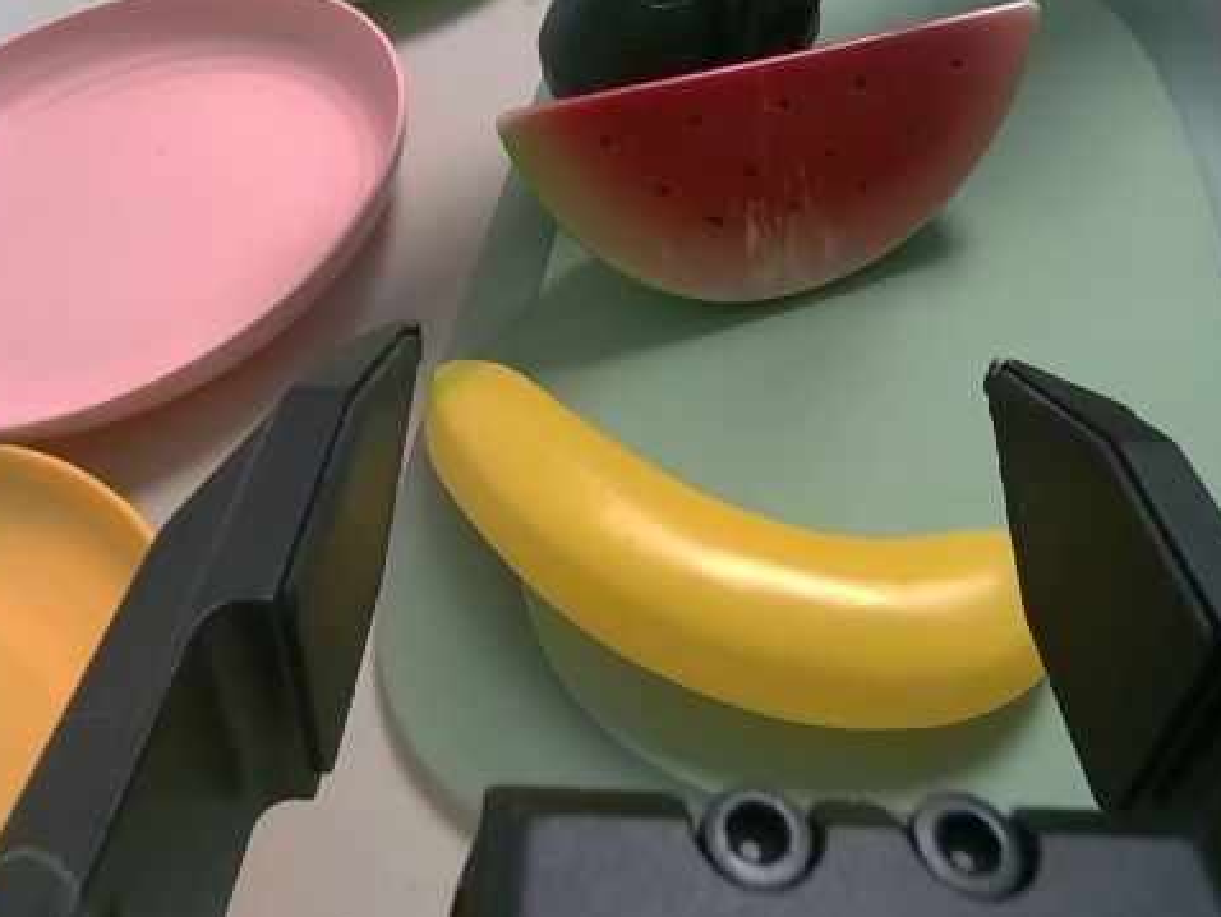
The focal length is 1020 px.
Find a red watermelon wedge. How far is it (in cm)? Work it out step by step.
Location: (754, 180)
Edges: (560, 221), (997, 128)
Size in the image = √((997 - 560)² + (221 - 128)²) = 447 px
True size ≈ 11.2 cm
Distance from the camera = focal length × true size / size in the image = 1020 × 11.2 / 447 = 25.6 cm
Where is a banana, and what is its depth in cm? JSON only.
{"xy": [793, 624], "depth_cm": 18.1}
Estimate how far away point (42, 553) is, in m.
0.249
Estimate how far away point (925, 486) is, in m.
0.234
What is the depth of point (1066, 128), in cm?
30.0
